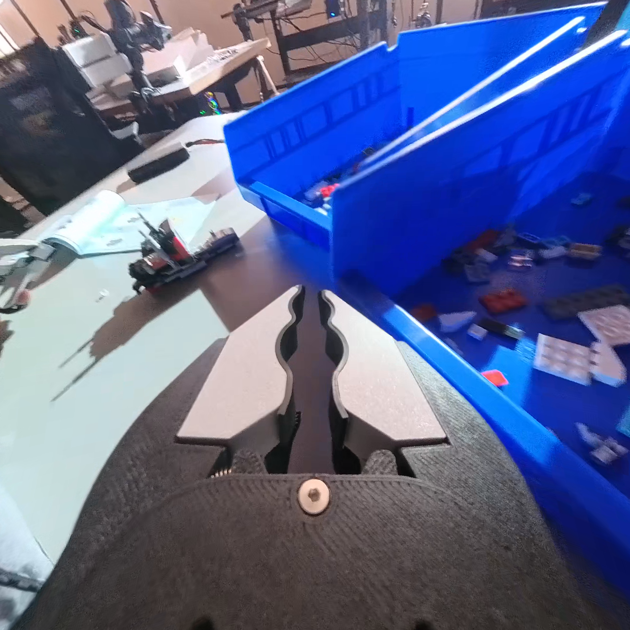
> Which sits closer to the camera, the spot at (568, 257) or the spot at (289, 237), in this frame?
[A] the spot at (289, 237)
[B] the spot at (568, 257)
B
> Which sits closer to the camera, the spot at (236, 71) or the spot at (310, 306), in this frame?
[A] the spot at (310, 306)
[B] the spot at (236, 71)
A
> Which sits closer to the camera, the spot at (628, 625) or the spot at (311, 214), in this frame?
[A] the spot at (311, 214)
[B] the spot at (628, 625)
B
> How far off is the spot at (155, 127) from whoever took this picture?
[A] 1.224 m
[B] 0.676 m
A
